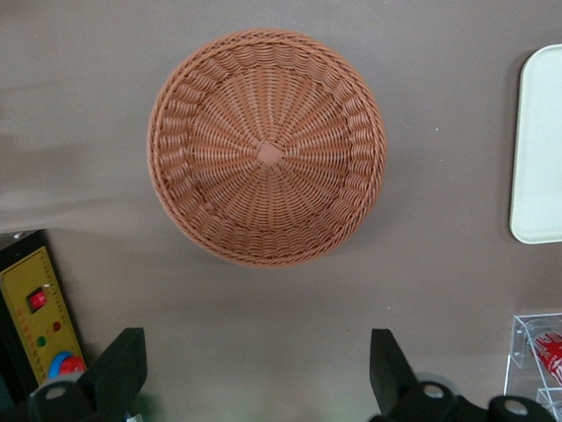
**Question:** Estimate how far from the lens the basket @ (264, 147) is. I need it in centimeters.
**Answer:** 50.7 centimeters

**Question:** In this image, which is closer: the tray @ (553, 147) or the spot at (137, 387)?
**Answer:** the spot at (137, 387)

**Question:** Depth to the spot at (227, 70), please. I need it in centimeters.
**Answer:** 47.5 centimeters

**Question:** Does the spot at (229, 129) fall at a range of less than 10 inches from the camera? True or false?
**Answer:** false

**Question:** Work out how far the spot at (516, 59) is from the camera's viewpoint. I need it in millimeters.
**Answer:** 475 millimeters

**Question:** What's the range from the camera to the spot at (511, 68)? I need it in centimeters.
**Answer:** 47.9 centimeters

